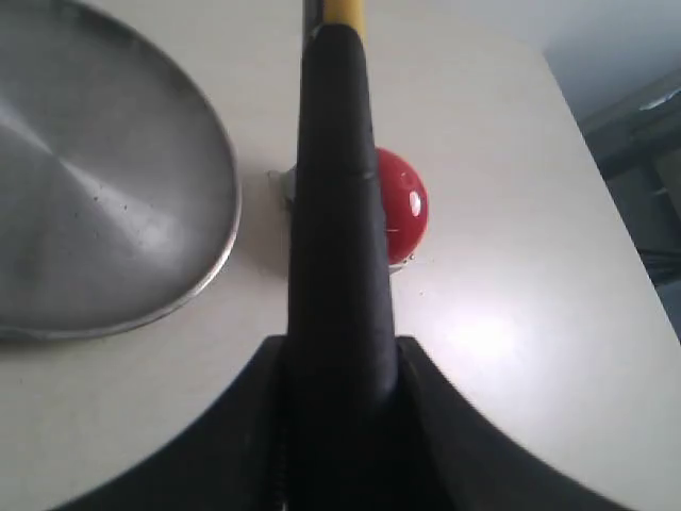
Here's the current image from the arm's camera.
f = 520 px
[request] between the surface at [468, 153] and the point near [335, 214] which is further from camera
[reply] the surface at [468, 153]
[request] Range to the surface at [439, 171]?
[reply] approx. 20.8 in
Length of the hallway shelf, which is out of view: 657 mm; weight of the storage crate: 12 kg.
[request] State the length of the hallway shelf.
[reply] The hallway shelf is 657 mm long.
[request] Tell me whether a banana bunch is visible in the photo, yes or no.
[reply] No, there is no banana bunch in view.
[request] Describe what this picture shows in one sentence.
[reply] A long black object with a yellow part at its far end reaches over a pale surface, with a round grey metallic dish on the left and a shiny red rounded object partly hidden behind it.
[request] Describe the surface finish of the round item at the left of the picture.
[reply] It has a smooth, metallic-looking grey finish with a soft streak of light.
